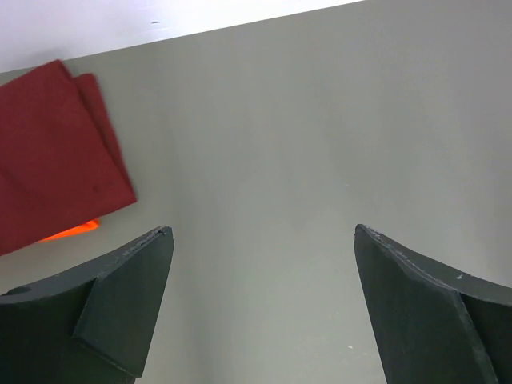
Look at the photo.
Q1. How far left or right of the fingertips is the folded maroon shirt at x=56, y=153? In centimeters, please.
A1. left: 26.1

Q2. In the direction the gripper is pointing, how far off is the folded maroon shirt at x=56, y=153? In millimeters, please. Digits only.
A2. 206

